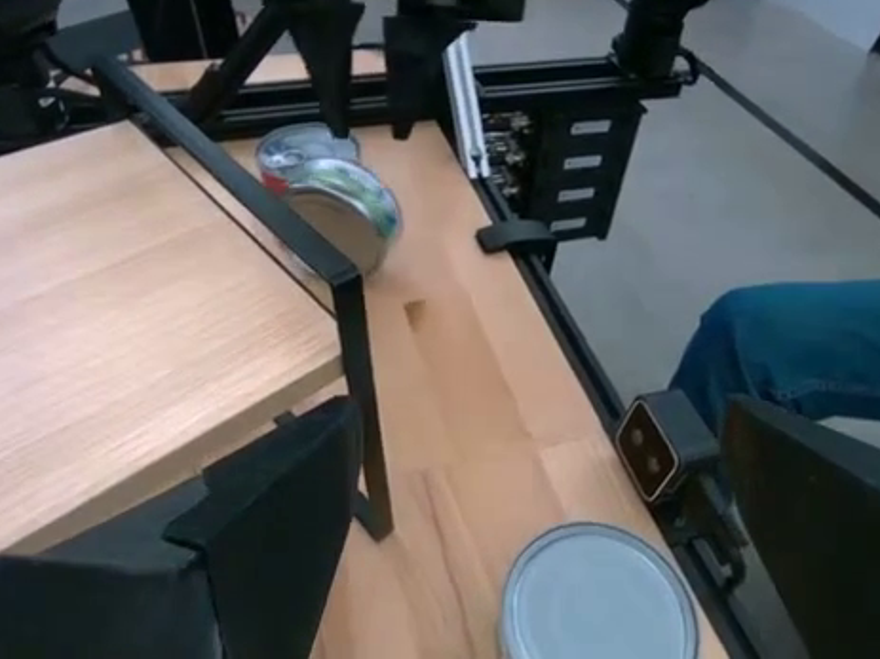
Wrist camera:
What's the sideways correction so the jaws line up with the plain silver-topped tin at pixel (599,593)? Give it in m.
right 0.045 meters
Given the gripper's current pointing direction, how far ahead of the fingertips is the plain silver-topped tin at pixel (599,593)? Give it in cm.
roughly 12.1 centimeters
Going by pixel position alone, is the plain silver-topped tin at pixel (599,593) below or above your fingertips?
below
